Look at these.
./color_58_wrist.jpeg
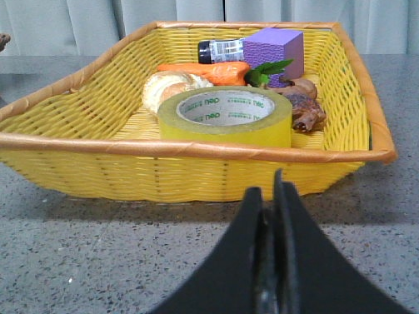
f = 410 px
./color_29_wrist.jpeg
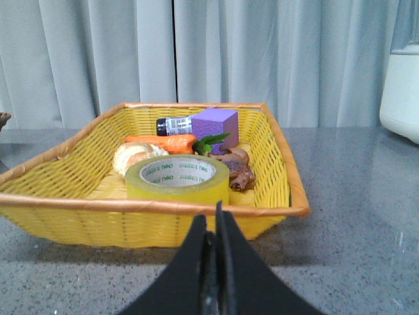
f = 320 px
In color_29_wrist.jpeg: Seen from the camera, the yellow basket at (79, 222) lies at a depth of 11.2in.
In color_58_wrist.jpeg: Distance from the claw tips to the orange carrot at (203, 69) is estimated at 16.3in.
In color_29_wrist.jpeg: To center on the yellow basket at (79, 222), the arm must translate left.
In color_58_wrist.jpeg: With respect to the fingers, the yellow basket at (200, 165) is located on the left.
